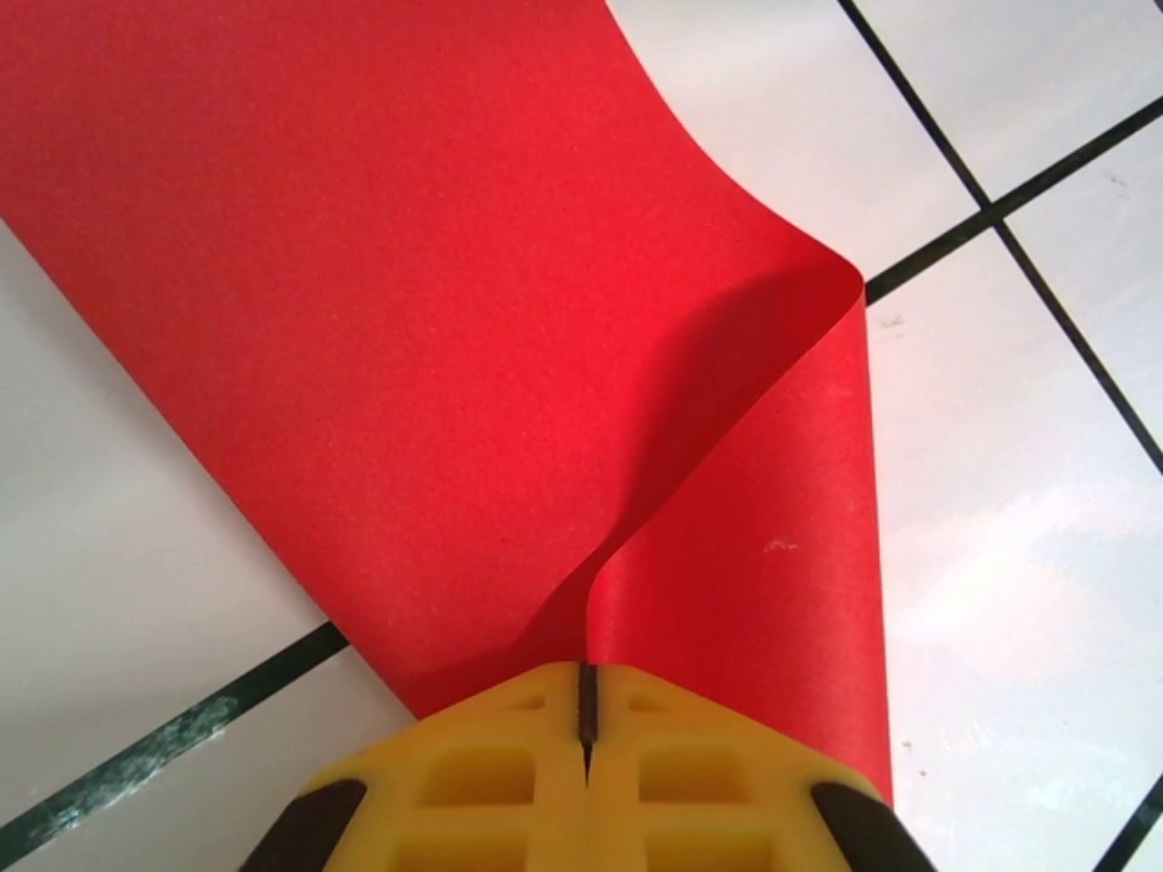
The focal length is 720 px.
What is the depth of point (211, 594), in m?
0.088
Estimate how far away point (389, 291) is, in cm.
10.0
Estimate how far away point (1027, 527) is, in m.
0.129
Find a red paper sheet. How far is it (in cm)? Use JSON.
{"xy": [527, 389], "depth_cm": 10.4}
